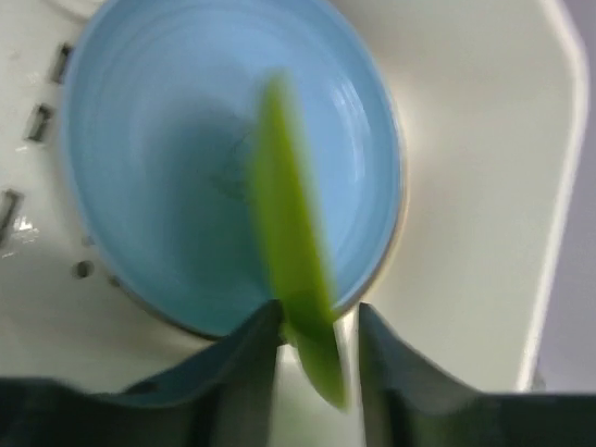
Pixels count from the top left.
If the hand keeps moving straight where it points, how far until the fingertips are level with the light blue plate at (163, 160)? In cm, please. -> 9.5 cm
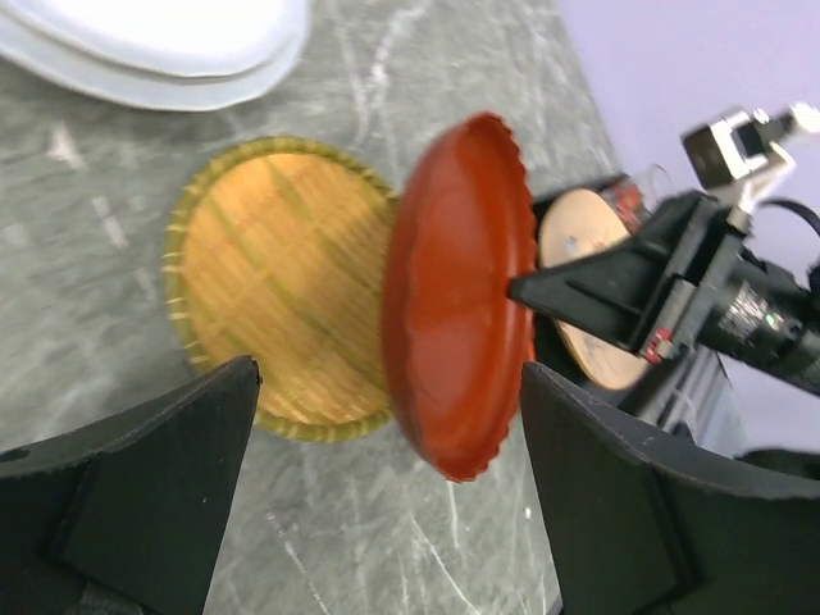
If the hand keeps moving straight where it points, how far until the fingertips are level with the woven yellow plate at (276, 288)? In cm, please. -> 10.7 cm
